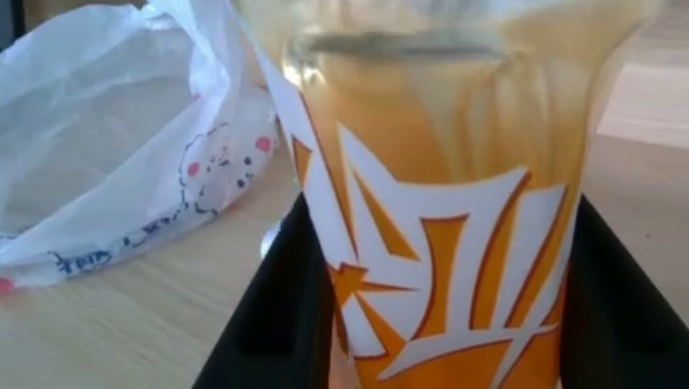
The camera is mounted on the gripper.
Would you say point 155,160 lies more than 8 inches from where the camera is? yep
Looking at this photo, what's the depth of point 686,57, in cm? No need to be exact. 44
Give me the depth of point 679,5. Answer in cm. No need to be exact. 42
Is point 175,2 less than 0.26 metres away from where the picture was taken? nope
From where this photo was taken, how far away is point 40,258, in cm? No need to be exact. 41
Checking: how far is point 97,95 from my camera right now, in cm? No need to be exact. 56
